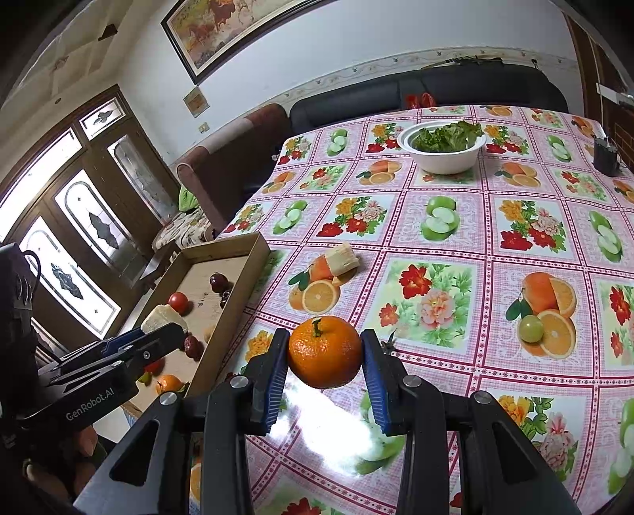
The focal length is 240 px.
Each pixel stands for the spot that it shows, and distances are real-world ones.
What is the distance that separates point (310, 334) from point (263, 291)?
222 millimetres

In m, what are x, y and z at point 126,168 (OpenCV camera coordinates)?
(-2.496, -1.326, 2.133)

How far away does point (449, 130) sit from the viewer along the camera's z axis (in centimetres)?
29.0

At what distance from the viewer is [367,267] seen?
27.5 cm

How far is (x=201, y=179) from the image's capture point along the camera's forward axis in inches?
47.18

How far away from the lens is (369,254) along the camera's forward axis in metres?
0.286

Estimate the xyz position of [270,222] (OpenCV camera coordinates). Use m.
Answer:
(-0.096, -0.093, 0.435)

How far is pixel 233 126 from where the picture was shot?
1336mm

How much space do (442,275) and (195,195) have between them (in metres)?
1.486

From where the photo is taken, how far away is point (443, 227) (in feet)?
0.869

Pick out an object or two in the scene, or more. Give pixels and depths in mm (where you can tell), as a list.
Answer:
- orange mandarin (324,350): 98 mm
- green grape (531,328)

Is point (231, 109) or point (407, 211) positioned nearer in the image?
point (407, 211)

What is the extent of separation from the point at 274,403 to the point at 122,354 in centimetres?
9.9

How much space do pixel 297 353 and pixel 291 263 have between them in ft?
0.782

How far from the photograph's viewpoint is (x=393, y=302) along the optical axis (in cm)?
23.0

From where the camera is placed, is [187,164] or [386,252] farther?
[187,164]

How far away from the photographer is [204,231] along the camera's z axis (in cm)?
162.6

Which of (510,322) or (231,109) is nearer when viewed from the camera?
(510,322)
